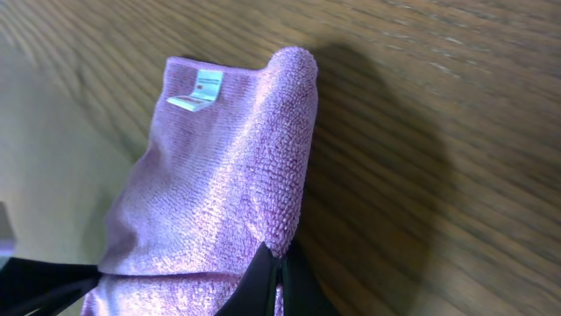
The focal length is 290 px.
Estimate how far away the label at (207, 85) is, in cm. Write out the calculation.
Actual size ≈ 3.7 cm
Endpoints: (182, 107), (222, 72)
Size in the image = √((222 - 182)² + (107 - 72)²) = 53 px
Distance from the camera = focal length · actual size / size in the image = 290 · 3.7 / 53 = 20.2 cm
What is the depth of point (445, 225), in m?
0.127
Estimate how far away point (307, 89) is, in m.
0.126
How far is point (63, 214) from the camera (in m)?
0.270
